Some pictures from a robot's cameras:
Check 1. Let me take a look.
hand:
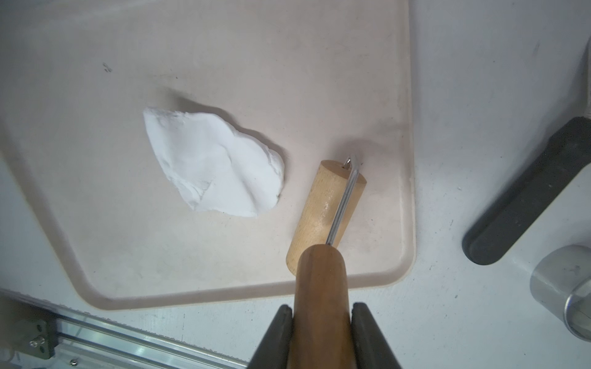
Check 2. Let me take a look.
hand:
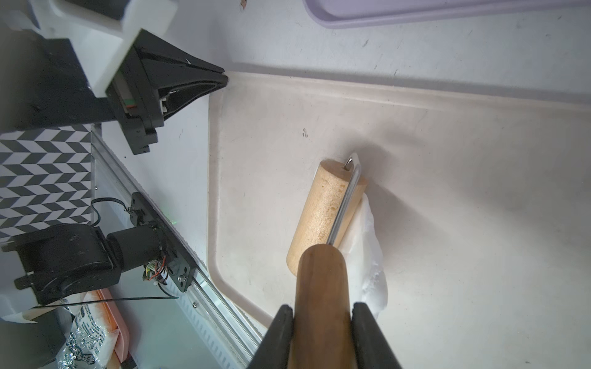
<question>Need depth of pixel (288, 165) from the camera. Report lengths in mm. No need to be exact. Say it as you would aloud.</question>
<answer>Two hundred seven millimetres</answer>
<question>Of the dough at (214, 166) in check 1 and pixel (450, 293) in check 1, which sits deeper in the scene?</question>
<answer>Pixel (450, 293) in check 1</answer>
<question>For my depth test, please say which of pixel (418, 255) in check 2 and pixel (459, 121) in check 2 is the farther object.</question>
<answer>Pixel (418, 255) in check 2</answer>
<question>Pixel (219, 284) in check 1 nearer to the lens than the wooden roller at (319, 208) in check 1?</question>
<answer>No</answer>
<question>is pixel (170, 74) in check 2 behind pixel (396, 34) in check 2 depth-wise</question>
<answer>Yes</answer>
